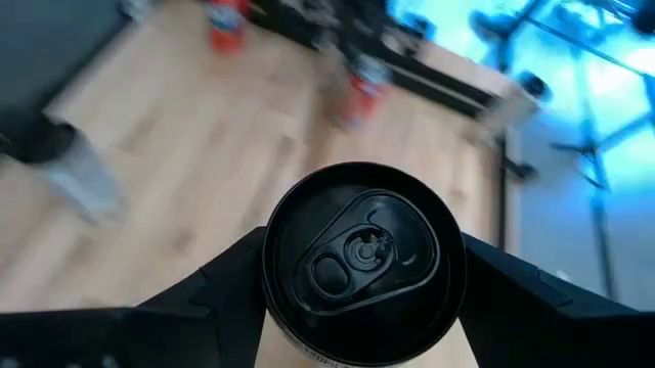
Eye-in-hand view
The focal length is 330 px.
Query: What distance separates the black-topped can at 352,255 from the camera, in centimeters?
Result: Close to 8.7 cm.
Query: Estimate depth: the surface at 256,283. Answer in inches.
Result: Looks like 3.3 in.
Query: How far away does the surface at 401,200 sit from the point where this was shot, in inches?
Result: I'd say 3.7 in.
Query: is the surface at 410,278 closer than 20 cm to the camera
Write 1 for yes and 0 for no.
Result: 1
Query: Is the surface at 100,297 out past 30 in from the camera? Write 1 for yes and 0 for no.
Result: 0
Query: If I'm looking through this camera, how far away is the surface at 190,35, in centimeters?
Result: Maybe 60.6 cm.
